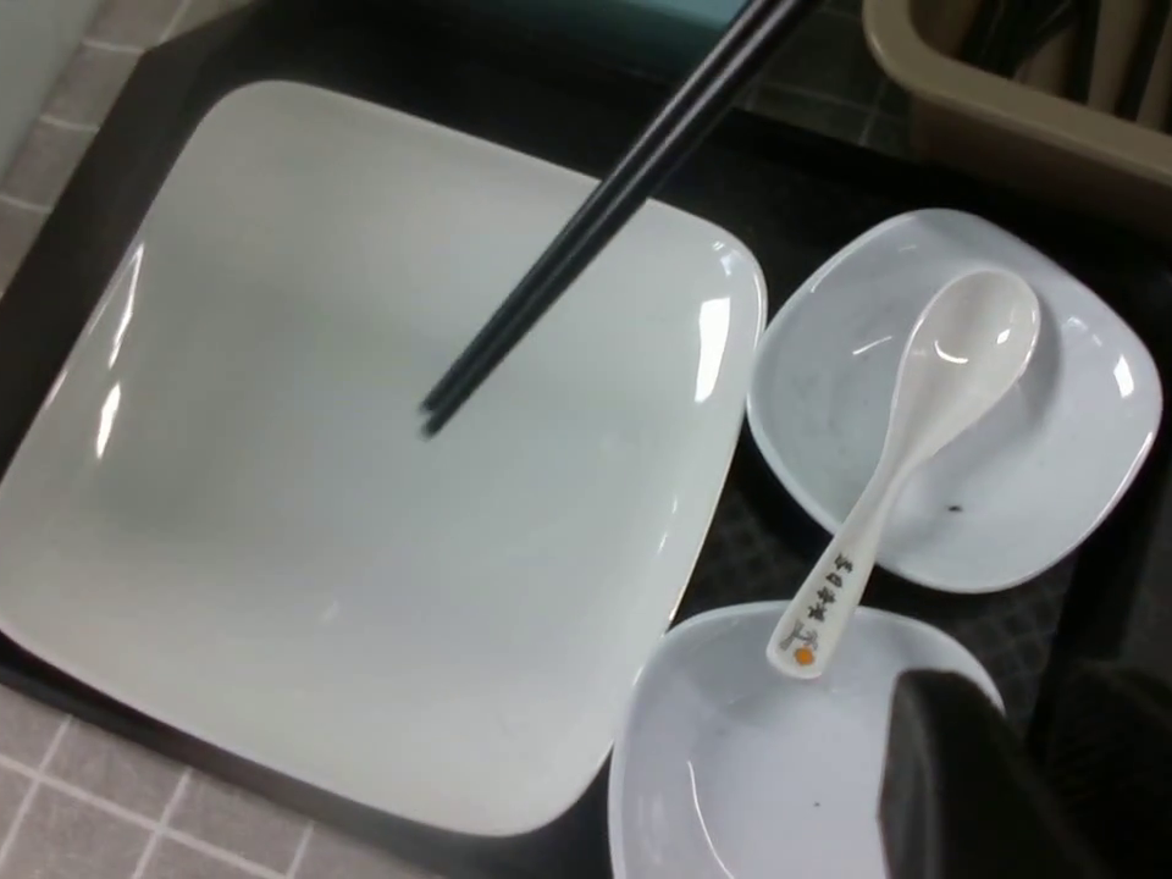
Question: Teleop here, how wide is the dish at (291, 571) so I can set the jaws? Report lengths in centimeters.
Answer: Roughly 24.4cm.

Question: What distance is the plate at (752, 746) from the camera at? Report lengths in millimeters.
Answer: The depth is 381mm.

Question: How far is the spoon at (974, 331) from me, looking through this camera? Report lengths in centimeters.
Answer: Close to 40.3cm.

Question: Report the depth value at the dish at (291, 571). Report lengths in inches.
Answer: Depth: 15.7in.

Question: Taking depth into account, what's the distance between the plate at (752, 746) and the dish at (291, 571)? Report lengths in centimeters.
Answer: It's about 17.5cm.

